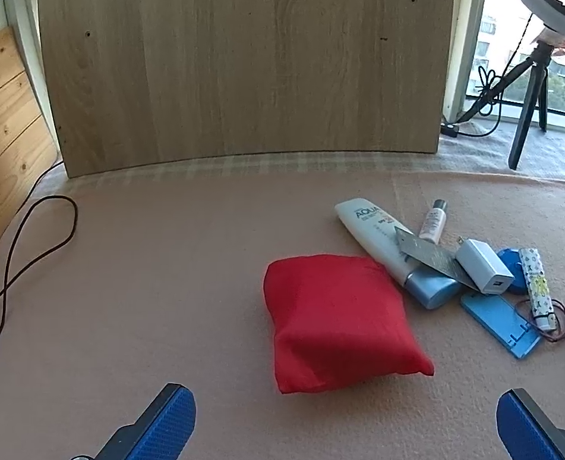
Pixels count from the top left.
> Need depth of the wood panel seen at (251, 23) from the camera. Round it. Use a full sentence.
Looking through the camera, the wood panel seen at (251, 23) is about 0.40 m away.
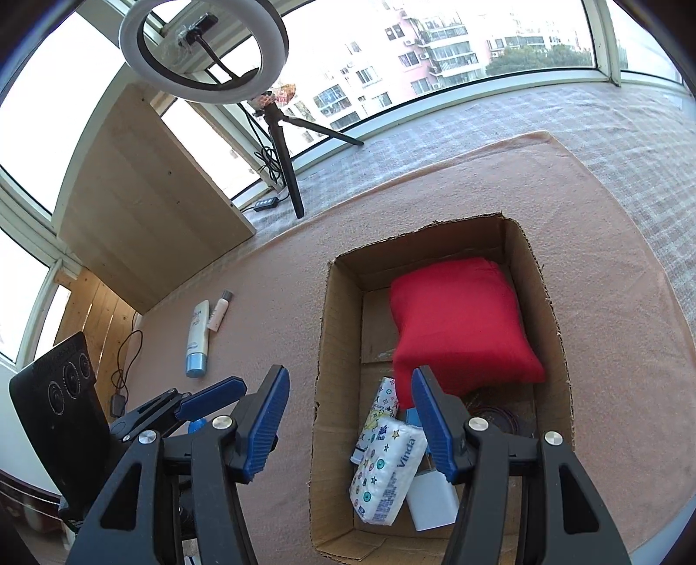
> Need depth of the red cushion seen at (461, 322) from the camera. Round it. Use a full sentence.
Looking through the camera, the red cushion seen at (461, 322) is about 0.17 m away.
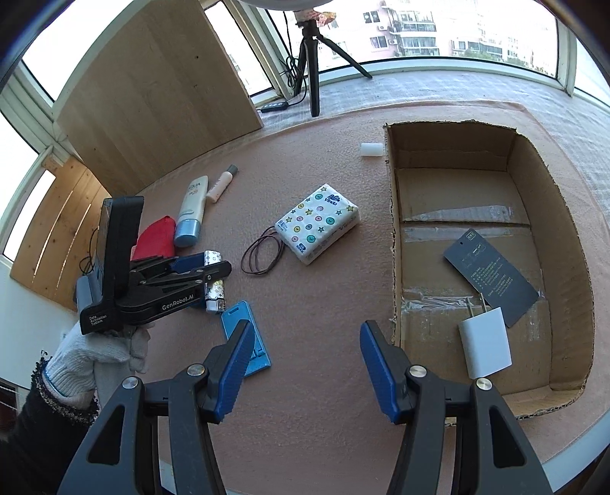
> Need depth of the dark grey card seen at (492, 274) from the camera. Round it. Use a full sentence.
Looking through the camera, the dark grey card seen at (492, 274) is about 0.16 m away.
